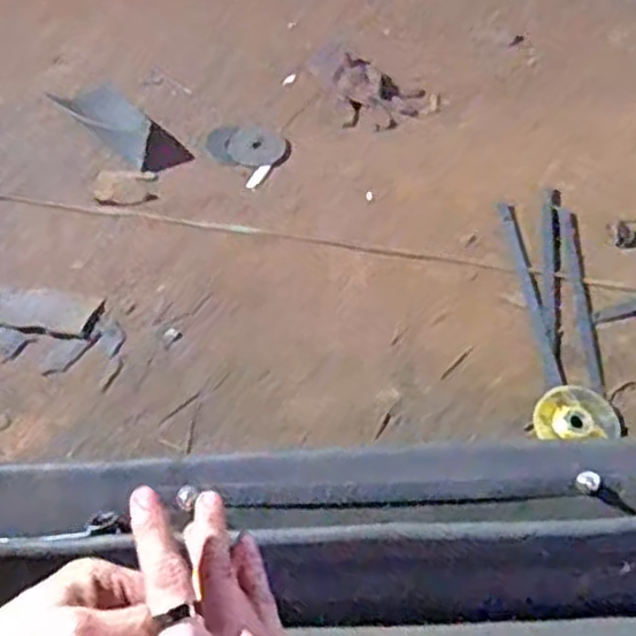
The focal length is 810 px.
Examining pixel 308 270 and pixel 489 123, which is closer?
pixel 308 270

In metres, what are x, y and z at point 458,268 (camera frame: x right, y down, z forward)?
(0.187, -0.067, 1.086)

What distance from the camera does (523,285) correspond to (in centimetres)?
106.7

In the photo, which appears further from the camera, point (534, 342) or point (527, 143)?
point (527, 143)

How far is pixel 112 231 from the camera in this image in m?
1.118

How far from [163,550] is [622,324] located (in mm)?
824

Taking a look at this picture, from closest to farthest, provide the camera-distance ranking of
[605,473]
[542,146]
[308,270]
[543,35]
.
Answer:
[605,473] < [308,270] < [542,146] < [543,35]

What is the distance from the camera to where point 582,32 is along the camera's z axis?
1.391 meters

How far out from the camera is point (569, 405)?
0.948 metres

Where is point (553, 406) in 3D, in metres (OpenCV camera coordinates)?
(0.272, 0.101, 0.953)

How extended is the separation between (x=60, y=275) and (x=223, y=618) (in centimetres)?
79.2

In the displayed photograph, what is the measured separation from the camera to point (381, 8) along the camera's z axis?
1.427m

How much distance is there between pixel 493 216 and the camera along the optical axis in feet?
3.718

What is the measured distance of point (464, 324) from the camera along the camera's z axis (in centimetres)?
103.7

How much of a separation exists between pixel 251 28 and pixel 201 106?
0.782 ft

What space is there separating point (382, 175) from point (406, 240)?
0.409ft

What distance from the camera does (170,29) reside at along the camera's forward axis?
1.386 m

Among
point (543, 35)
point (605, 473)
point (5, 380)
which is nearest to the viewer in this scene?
point (605, 473)

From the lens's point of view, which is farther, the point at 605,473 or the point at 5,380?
the point at 5,380

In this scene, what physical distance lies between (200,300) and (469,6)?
772 mm

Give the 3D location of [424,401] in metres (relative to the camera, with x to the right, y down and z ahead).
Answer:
(0.126, 0.098, 0.971)

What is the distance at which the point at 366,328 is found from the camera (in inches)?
40.75

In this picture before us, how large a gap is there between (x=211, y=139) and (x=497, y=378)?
56.1 centimetres
